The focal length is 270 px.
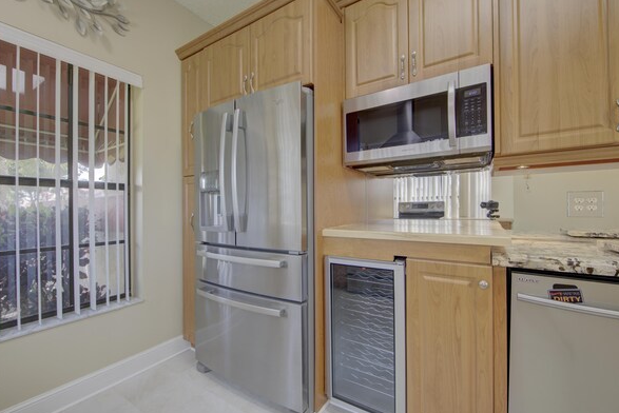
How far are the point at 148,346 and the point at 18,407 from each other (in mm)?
643

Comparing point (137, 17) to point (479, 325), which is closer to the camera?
point (479, 325)

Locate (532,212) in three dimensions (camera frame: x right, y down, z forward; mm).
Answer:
(1465, 38, 1776)

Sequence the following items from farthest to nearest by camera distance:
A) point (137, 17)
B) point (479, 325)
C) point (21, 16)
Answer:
point (137, 17)
point (21, 16)
point (479, 325)

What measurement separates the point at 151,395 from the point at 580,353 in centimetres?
210

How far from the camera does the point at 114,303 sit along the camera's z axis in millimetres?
1779

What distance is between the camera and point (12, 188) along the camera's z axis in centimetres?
138

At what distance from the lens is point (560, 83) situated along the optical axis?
1231 mm

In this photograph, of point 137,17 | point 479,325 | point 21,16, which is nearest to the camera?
point 479,325

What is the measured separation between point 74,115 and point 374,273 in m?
1.94

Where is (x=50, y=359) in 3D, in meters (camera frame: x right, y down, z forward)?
(-1.42, 0.84, 1.47)

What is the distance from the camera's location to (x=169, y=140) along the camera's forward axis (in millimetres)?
2078

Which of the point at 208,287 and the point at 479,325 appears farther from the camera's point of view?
the point at 208,287

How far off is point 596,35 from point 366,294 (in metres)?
1.55

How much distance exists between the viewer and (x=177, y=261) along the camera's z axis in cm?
213

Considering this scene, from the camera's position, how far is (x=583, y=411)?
97cm

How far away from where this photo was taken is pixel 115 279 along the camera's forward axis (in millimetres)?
1801

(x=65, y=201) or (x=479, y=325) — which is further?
(x=65, y=201)

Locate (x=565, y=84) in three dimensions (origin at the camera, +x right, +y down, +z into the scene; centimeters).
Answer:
(116, -55, 122)

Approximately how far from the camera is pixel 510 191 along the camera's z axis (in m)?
1.82

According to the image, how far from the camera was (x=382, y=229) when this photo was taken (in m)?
1.44

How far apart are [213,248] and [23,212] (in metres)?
0.97

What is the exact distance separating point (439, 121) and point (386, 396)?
55.6 inches
